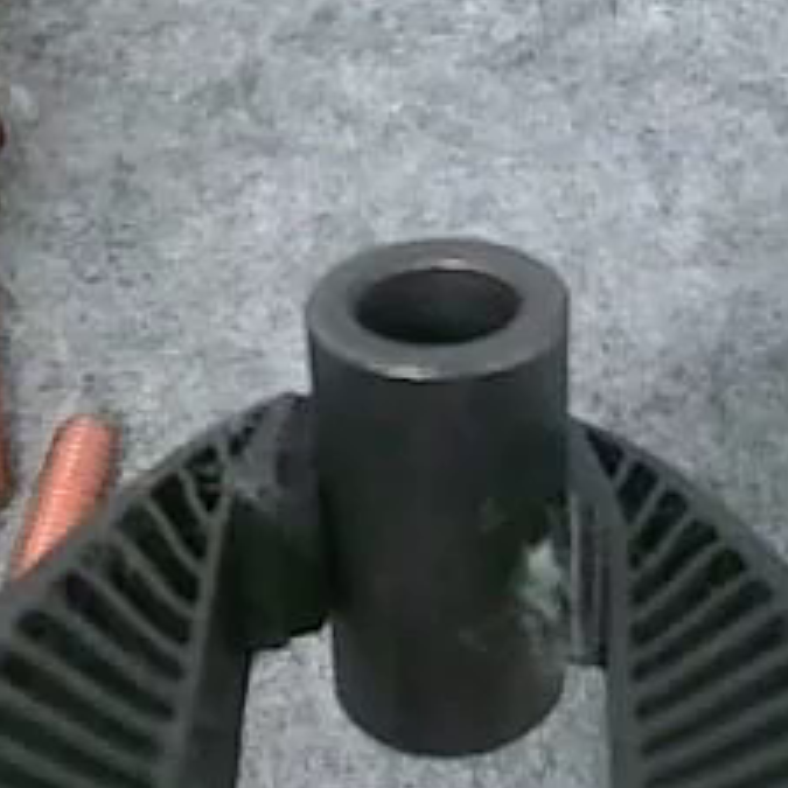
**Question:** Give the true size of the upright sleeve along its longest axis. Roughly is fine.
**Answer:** 4 centimeters

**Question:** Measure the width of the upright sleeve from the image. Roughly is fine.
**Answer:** 2 centimeters

